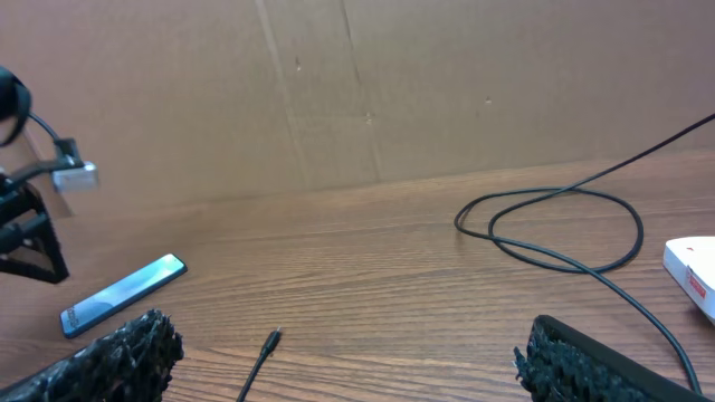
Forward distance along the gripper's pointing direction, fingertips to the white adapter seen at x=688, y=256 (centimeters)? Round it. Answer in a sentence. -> Along the tool axis, the white adapter seen at x=688, y=256 sits beyond the tool tip by 17 cm.
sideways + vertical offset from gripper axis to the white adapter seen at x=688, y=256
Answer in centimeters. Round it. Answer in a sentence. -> The alignment correction needed for the white adapter seen at x=688, y=256 in the gripper's frame is 27 cm to the right and 9 cm down.
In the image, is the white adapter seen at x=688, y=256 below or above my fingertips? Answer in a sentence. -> In the image, the white adapter seen at x=688, y=256 is above the fingertips.
